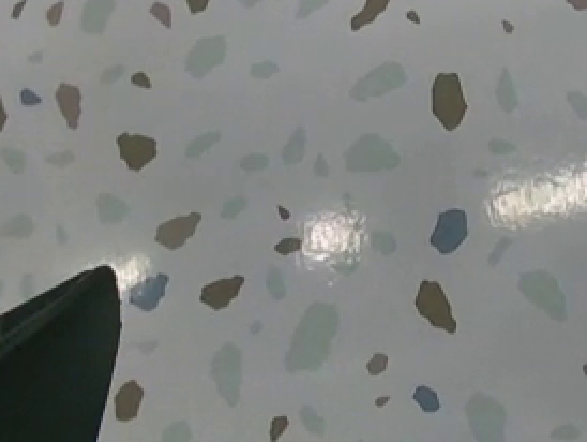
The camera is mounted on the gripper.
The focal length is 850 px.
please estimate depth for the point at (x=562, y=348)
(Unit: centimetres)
26.5 cm

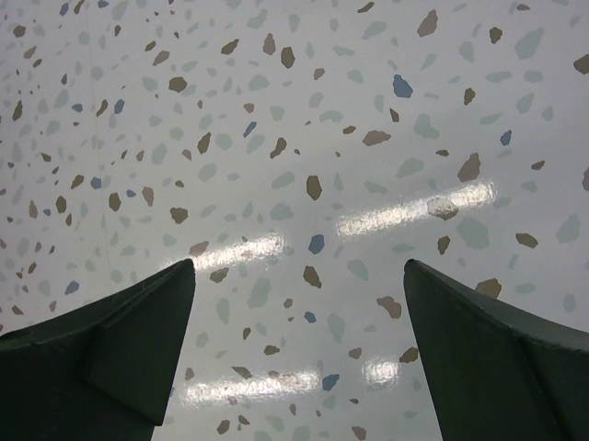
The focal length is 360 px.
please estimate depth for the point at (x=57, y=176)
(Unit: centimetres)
38.0 cm

